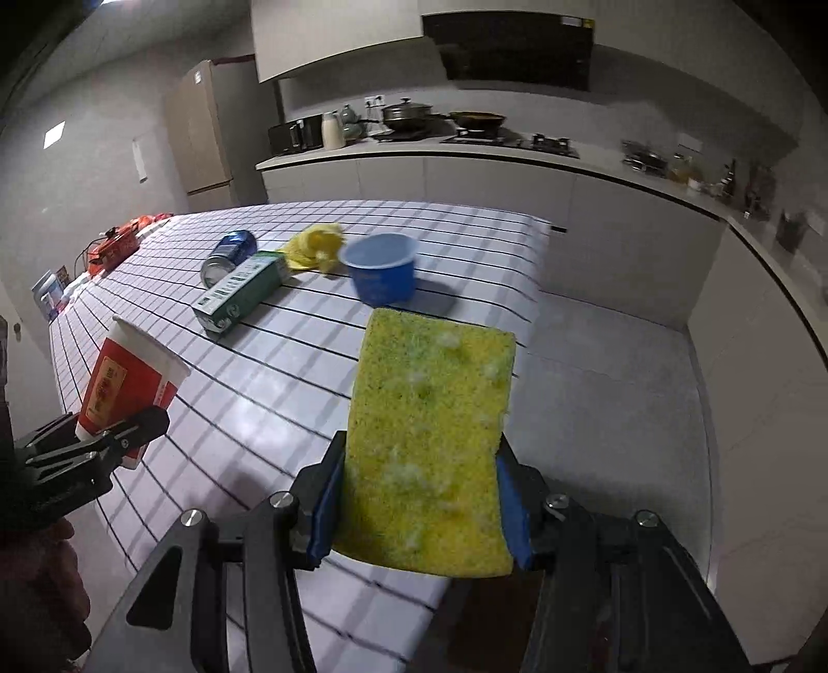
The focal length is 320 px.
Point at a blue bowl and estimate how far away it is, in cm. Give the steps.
Pixel: (382, 274)
Edge pixels: (346, 270), (414, 270)
Size in pixels = 414 - 346 = 68 px
Physical size ≈ 6.7 cm
Distance = focal length · physical size / size in pixels = 320 · 6.7 / 68 = 31.5 cm
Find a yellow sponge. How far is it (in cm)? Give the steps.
Pixel: (429, 445)
Edge pixels: (346, 433), (512, 456)
Size in pixels = √((512 - 346)² + (456 - 433)²) = 168 px
Physical size ≈ 5.7 cm
Distance = focal length · physical size / size in pixels = 320 · 5.7 / 168 = 10.9 cm
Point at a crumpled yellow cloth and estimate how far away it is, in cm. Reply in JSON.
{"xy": [313, 248], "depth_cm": 37.0}
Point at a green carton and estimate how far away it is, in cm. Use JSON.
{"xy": [240, 292], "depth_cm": 31.8}
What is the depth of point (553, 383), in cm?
129.0
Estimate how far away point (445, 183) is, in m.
1.482
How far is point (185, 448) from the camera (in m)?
0.215
